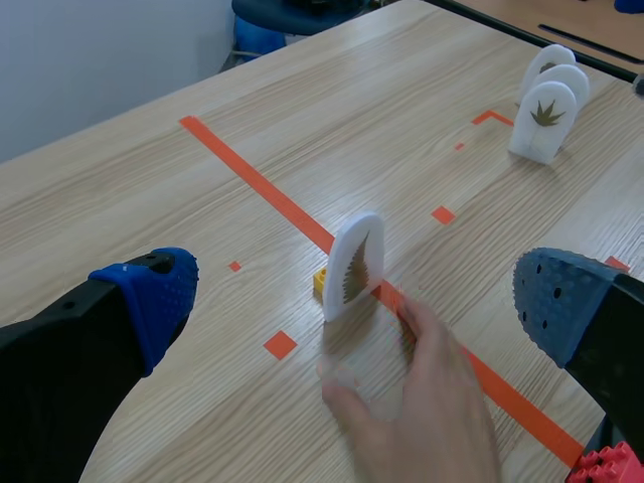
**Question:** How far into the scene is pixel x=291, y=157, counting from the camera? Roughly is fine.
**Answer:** roughly 463 millimeters

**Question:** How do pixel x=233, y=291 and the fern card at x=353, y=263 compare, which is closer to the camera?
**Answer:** the fern card at x=353, y=263

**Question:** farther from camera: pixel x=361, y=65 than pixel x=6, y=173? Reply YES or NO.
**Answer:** YES

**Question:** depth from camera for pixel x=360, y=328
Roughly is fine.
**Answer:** roughly 332 millimeters

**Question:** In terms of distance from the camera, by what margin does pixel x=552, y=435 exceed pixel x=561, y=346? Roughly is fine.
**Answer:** roughly 193 millimeters

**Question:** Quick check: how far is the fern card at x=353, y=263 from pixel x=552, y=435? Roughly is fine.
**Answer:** roughly 191 millimeters

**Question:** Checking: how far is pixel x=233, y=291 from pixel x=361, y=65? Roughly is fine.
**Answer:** roughly 418 millimeters

